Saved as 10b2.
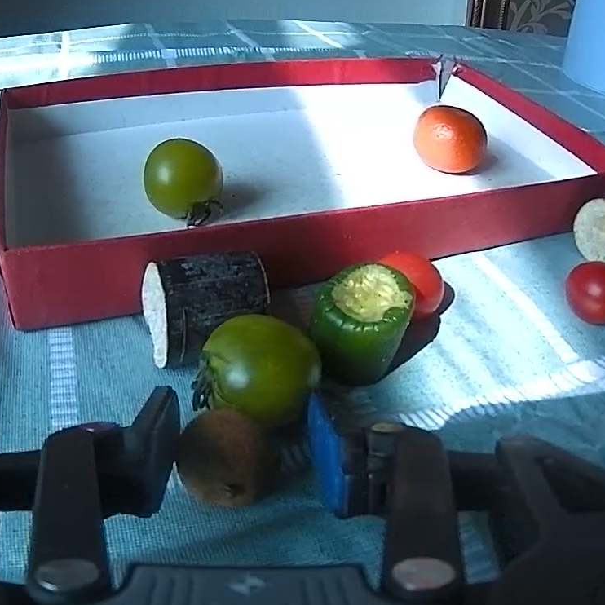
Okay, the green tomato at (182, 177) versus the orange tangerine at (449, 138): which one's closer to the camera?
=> Between the green tomato at (182, 177) and the orange tangerine at (449, 138), the one closer to the camera is the green tomato.
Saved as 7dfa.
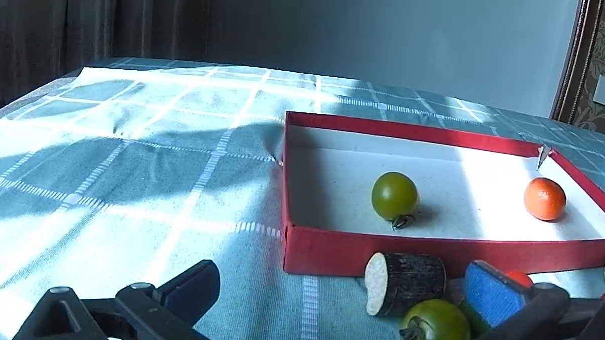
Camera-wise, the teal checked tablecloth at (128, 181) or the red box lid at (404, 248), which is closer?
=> Between the teal checked tablecloth at (128, 181) and the red box lid at (404, 248), the one more in the foreground is the red box lid.
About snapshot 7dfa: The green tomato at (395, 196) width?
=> The green tomato at (395, 196) is approximately 0.035 metres in width.
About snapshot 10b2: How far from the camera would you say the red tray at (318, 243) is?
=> The distance from the camera to the red tray at (318, 243) is 0.224 metres.
